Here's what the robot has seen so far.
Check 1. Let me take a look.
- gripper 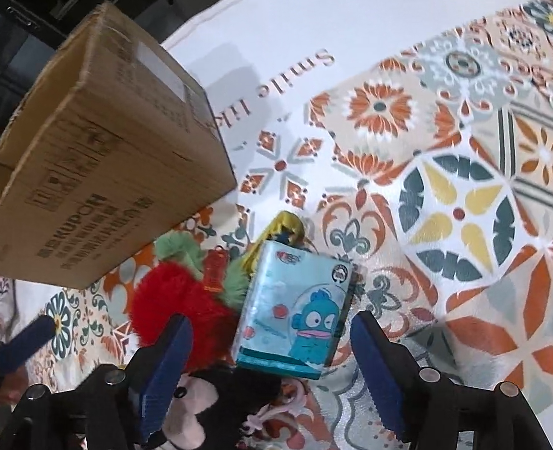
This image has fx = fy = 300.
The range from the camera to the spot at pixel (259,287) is 151 millimeters.
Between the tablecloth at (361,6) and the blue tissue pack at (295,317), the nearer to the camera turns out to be the blue tissue pack.
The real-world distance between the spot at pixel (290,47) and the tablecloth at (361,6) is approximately 97 millimeters.
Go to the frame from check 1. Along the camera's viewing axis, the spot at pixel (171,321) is 103 millimeters out.
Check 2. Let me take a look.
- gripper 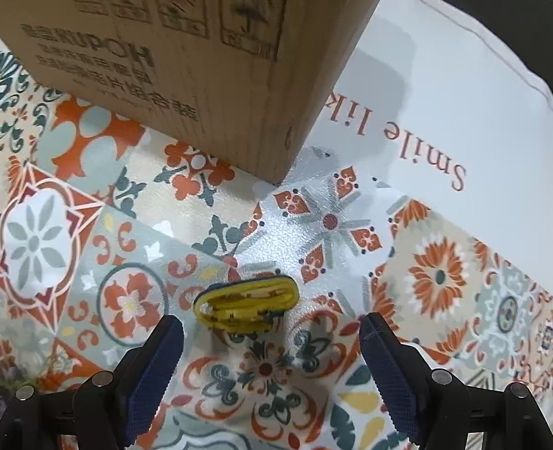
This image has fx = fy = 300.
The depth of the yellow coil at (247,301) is 145 millimeters.
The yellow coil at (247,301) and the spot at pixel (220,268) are 35 millimeters apart.
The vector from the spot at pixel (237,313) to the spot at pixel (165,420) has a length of 99 millimeters.
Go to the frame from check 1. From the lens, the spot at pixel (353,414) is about 156 millimeters away.
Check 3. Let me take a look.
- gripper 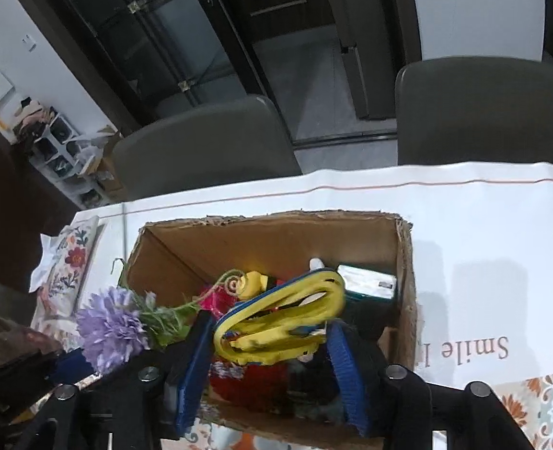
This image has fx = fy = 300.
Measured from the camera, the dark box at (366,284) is 232 millimeters away.
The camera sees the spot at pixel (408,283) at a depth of 159 millimeters.
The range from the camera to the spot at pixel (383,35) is 1087 millimeters.
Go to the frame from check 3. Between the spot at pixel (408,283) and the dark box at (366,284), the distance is 75 millimeters.
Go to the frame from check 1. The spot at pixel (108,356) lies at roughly 255 millimeters from the camera.
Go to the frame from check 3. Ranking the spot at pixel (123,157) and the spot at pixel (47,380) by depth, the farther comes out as the spot at pixel (123,157).
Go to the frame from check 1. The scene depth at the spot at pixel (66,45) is 181 millimeters.
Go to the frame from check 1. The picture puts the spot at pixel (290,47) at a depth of 263 millimeters.
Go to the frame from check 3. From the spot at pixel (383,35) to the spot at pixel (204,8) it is 787 millimeters.
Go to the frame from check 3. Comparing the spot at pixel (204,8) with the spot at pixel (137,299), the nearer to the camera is the spot at pixel (137,299).
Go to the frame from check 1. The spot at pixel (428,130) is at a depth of 186 millimeters.
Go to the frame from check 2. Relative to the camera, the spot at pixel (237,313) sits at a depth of 141 millimeters.
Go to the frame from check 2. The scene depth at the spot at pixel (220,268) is 172 millimeters.
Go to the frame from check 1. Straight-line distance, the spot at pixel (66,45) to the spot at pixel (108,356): 314 millimeters.
